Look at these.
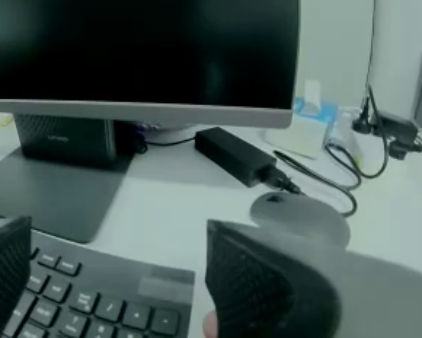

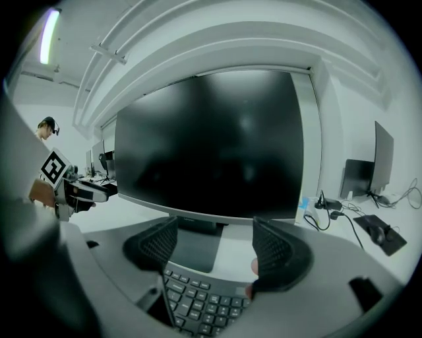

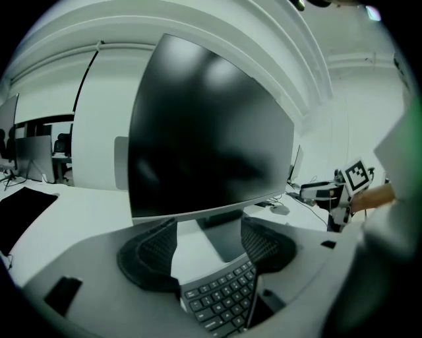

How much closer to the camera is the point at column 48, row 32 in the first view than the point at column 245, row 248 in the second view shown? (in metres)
0.103m
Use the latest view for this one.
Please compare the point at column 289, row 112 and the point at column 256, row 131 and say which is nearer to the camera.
The point at column 256, row 131
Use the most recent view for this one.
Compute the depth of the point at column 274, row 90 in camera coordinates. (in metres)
About 0.838m
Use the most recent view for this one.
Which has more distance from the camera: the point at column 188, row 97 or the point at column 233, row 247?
The point at column 233, row 247
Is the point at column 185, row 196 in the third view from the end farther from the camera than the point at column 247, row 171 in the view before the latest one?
Yes
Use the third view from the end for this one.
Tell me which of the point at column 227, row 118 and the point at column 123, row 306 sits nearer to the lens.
The point at column 123, row 306
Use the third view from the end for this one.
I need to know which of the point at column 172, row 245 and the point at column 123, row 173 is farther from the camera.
The point at column 123, row 173
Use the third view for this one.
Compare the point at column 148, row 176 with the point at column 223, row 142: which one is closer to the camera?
The point at column 148, row 176
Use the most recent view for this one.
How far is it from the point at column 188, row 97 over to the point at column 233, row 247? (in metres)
About 0.342m
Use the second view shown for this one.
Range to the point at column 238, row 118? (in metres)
About 0.167m
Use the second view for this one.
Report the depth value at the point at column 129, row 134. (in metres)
About 0.241m
